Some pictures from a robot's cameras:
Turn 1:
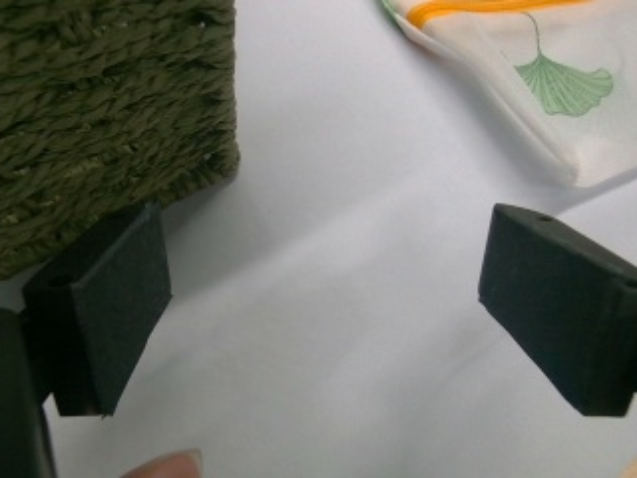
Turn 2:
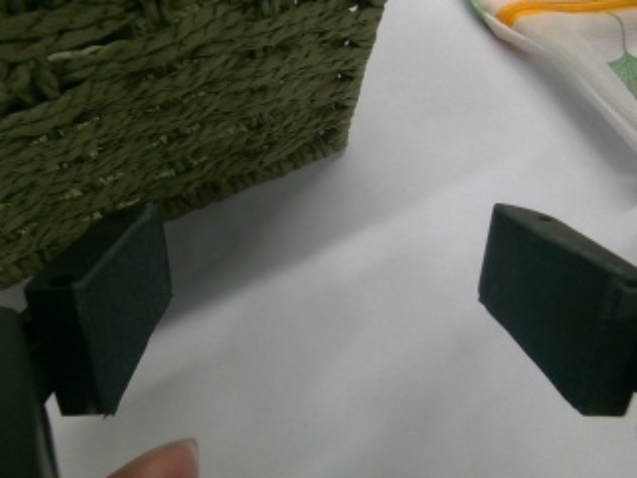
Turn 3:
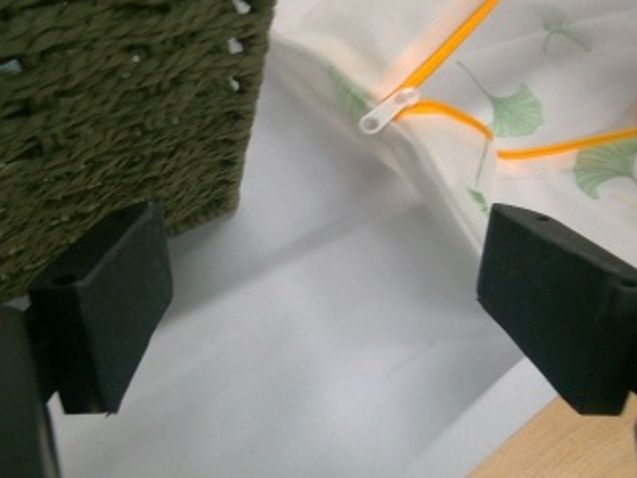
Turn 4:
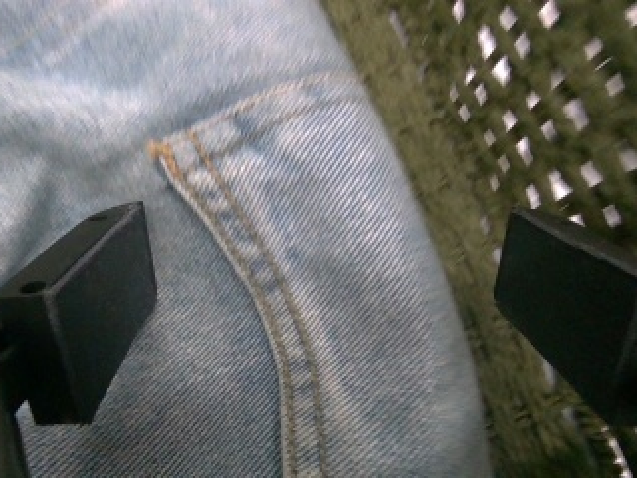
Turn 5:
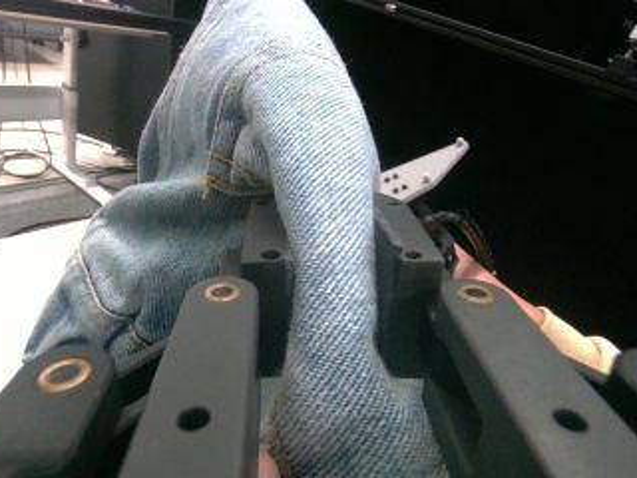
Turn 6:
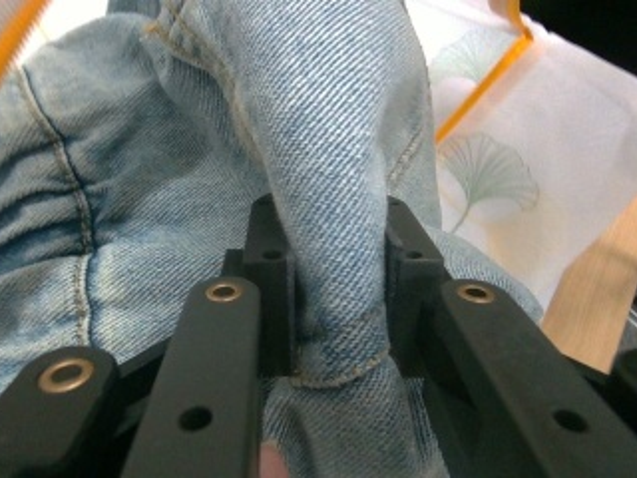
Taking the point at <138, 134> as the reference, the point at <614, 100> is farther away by 0.070 metres.
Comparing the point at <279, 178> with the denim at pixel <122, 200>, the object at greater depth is the denim at pixel <122, 200>.
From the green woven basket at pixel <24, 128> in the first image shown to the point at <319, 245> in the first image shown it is 0.085 metres.
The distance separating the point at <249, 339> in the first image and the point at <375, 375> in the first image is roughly 0.037 metres.
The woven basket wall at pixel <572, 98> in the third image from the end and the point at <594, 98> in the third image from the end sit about 0.006 metres from each other.
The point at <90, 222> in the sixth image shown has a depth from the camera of 0.146 metres.
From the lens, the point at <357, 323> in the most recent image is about 0.082 metres away.
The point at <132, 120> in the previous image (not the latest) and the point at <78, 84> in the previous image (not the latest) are 0.257 metres apart.
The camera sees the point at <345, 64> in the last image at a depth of 0.090 metres.
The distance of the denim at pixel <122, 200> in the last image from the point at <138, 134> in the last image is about 0.025 metres.
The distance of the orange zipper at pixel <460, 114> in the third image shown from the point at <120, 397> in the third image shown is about 0.204 metres.
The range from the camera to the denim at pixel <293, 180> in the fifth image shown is 0.089 metres.
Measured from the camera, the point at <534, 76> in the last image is 0.238 metres away.
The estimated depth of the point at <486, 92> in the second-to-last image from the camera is 1.142 metres.
